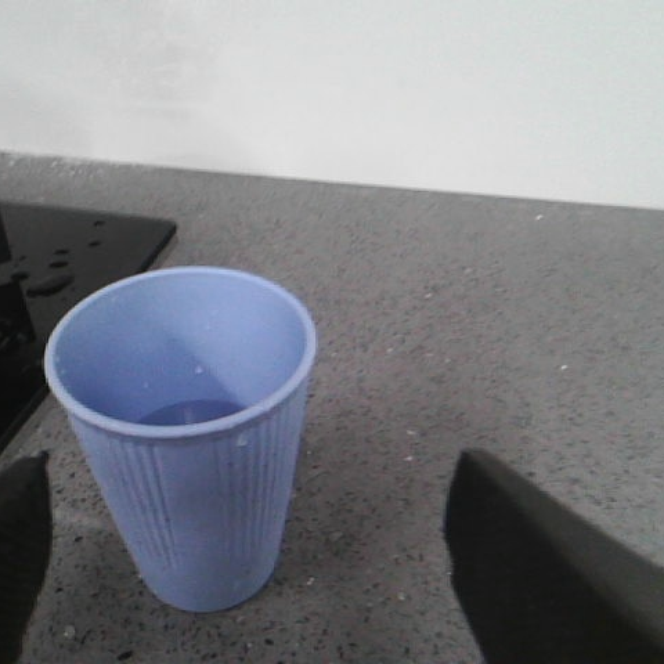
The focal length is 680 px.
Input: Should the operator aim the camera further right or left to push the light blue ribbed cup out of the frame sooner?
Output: Right
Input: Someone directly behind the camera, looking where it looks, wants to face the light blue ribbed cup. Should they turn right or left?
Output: Left
